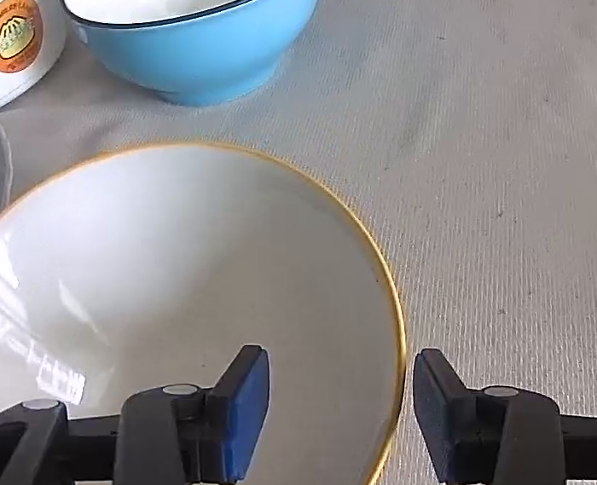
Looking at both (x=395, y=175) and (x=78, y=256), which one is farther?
(x=395, y=175)

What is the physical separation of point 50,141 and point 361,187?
17.6cm

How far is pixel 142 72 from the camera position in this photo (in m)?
0.299

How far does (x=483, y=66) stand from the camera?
0.320 metres

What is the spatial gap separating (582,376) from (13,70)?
0.342m

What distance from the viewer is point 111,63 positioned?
30.5 centimetres

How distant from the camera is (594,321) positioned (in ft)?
0.731

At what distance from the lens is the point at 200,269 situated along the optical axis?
0.175 m

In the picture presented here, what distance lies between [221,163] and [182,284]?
36mm

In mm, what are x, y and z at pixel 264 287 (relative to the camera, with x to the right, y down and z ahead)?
(-9, 12, 167)

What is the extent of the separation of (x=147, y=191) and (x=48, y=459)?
10.9 cm

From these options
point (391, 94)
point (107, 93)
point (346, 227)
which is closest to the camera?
point (346, 227)

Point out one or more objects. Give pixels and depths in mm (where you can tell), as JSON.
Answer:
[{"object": "orange label", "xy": [12, 35], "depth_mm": 334}, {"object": "blue bowl", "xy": [203, 2]}]

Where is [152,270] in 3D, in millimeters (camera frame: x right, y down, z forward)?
(-42, 8, 178)

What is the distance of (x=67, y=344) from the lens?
17.6 cm

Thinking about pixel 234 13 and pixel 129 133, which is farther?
pixel 129 133

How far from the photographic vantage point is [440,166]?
0.281 metres

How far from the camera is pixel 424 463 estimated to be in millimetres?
204
